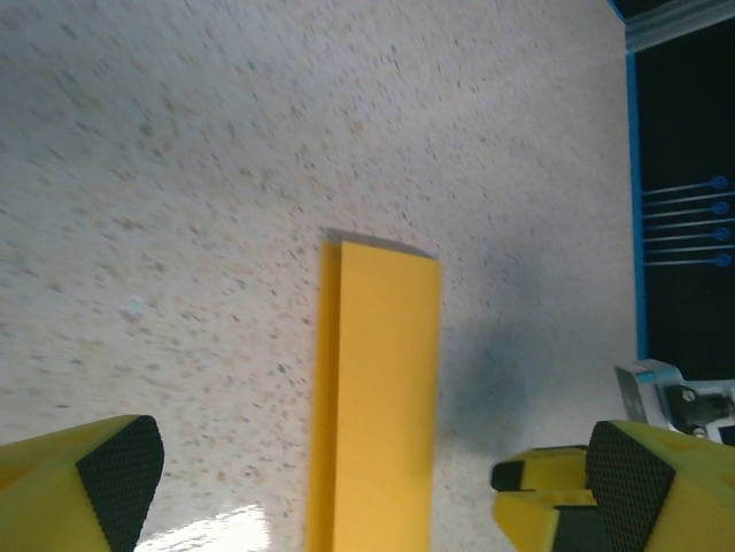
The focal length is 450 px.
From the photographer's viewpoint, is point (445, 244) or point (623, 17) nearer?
point (445, 244)

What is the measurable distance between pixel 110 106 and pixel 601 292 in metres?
0.523

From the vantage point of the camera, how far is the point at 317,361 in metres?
0.228

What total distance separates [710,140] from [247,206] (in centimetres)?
71.2

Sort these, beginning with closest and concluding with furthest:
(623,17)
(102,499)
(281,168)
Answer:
(102,499)
(281,168)
(623,17)

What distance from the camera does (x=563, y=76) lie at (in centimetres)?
47.8

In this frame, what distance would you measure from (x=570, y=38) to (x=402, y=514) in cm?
51.3

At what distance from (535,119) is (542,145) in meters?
0.026

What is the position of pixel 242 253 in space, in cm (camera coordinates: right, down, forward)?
(-5.6, -1.0, 20.2)

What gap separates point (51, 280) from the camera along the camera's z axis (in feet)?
0.494

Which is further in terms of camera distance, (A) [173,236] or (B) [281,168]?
(B) [281,168]

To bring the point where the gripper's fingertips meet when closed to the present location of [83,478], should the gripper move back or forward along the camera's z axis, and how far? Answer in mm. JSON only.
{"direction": "back", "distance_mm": 23}

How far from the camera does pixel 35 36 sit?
15.1 centimetres

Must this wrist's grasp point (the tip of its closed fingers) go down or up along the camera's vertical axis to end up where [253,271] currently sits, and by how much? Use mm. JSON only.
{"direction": "up", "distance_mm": 36}

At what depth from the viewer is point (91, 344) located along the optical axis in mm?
158

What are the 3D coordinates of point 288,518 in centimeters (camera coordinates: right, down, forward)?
(-3.7, 11.6, 21.2)

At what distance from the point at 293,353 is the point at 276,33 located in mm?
158

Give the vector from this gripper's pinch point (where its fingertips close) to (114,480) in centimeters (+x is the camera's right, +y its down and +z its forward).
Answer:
(-4.6, 0.2, -1.5)

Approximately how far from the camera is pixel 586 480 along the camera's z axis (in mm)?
276

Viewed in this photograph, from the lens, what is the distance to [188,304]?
18.4cm

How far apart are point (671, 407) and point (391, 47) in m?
0.261

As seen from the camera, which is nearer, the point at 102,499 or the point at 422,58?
the point at 102,499

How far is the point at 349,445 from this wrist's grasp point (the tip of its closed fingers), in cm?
15.8

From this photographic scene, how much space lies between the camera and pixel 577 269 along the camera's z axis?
1.556 ft

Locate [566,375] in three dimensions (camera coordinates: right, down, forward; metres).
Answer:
(0.199, 0.100, 0.444)

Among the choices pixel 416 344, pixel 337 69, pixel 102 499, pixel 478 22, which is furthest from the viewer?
pixel 478 22

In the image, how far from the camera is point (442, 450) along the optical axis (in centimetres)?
29.7
